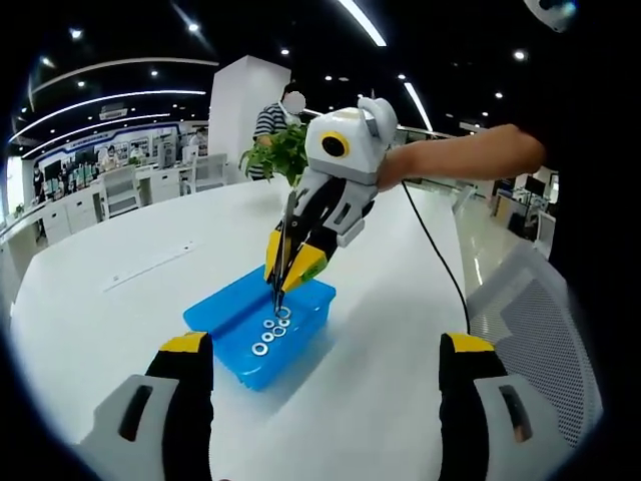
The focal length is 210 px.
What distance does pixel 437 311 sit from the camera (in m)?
0.316

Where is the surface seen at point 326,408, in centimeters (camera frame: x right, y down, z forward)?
(0.1, 17.2, 16.8)

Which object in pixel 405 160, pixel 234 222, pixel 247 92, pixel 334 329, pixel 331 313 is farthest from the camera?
pixel 247 92

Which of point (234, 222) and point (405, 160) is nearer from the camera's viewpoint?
point (405, 160)

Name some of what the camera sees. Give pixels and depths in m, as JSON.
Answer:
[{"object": "tweezers", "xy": [280, 263], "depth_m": 0.188}]

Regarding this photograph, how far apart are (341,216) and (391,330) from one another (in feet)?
0.629

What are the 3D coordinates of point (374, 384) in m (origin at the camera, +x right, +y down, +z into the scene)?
(0.056, 0.164, 0.197)

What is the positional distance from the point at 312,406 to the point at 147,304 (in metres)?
0.304

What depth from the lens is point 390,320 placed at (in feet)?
0.980

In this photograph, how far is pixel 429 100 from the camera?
3554 millimetres

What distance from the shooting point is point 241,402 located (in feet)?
0.526

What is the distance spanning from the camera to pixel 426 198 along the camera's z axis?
1.266 meters

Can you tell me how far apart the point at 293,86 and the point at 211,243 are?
154.4cm

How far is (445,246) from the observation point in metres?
0.576

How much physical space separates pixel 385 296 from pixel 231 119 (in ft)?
11.262

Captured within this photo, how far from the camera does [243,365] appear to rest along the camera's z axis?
20.3 cm

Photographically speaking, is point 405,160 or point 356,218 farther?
point 405,160

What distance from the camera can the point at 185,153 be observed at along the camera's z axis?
2663 mm
